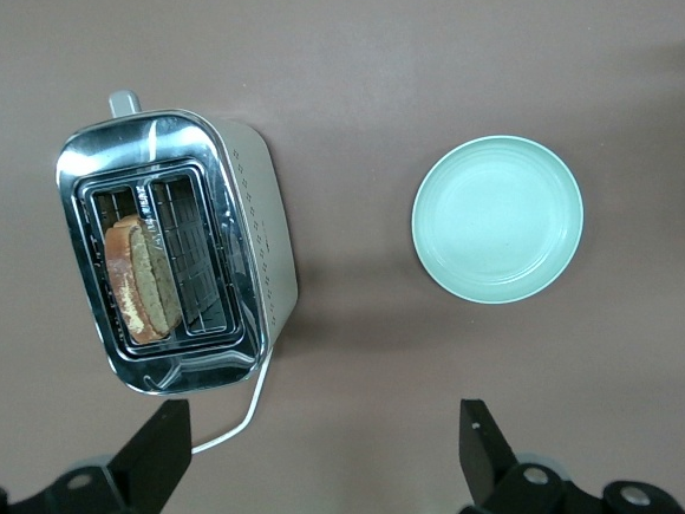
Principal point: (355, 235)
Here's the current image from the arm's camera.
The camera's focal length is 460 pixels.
Report the 3D vector pointing from the gripper's fingertips to the toaster. Axes: x forward, y left, z up. Units: meters.
(0.211, 0.121, 0.111)
